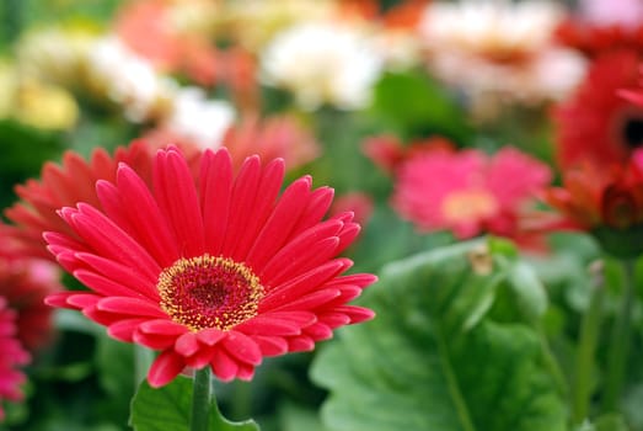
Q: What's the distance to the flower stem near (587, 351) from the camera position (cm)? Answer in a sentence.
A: The flower stem near (587, 351) sits about 62.0 centimetres away.
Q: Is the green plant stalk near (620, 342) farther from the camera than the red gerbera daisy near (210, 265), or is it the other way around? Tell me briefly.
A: The green plant stalk.
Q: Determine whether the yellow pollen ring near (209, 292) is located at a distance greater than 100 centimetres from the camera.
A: No.
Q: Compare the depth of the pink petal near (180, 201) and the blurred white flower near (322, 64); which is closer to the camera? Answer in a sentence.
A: That would be the pink petal.
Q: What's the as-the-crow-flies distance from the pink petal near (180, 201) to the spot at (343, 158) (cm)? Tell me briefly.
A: approx 54.3 centimetres
